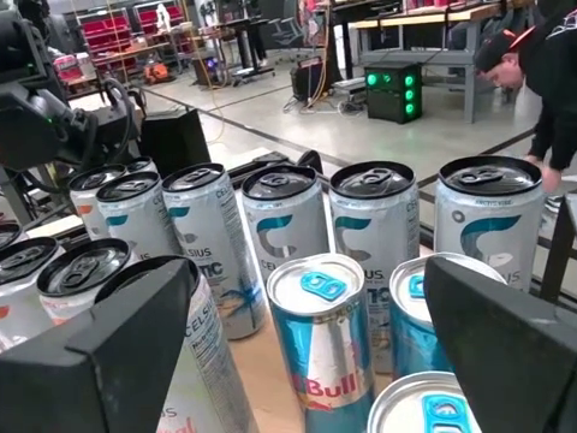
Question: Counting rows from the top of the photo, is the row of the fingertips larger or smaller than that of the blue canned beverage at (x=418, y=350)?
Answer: Smaller.

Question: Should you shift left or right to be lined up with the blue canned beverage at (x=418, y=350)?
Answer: Right.

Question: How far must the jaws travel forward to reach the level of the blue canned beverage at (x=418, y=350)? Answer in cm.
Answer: 5 centimetres.

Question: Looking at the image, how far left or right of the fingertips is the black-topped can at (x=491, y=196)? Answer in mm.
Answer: 104 millimetres to the right.

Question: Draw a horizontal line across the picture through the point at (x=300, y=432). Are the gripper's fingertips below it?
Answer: No.

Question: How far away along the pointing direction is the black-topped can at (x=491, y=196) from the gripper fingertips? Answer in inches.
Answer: 4 inches.

